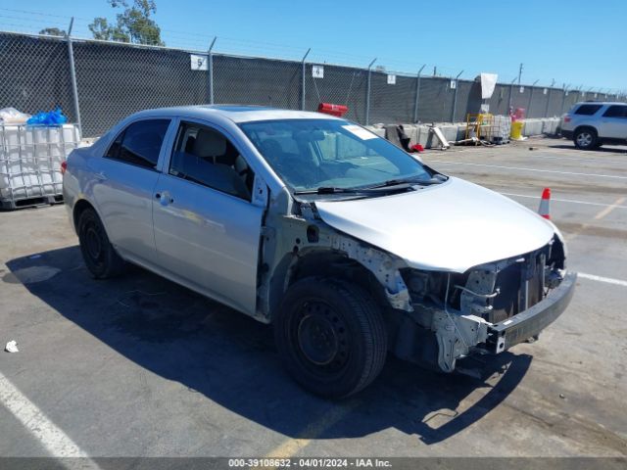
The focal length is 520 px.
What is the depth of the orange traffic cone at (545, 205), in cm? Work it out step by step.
Opposite edges: (545, 187), (545, 218)
Physical size ~ 29.7 cm
Size in pixels = 218 - 187 = 31 px
Distance = focal length * physical size / size in pixels = 520 * 29.7 / 31 = 498.2 cm
